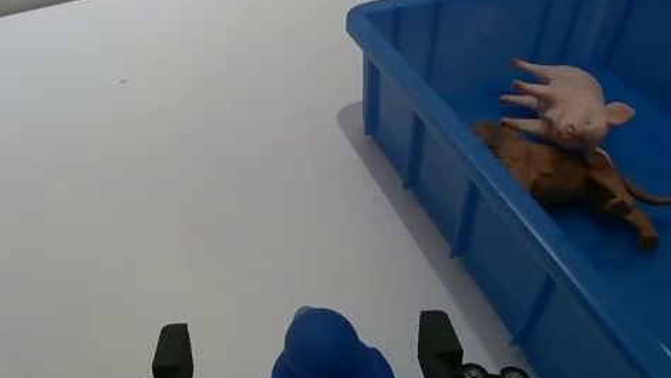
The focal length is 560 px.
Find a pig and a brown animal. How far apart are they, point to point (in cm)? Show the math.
Pig: pixel (576, 120), depth ≈ 24.0 cm
Brown animal: pixel (557, 176), depth ≈ 24.9 cm
Gap in the image plane ≈ 2.5 cm
Depth gap = 24.9 − 24.0 = 0.9 cm
Distance = √(gap in the image plane² + depth gap²) = √(2.5² + 0.9²) = 2.7 cm
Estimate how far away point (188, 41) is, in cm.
39.9
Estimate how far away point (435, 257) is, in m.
0.26
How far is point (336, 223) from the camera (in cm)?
27.7
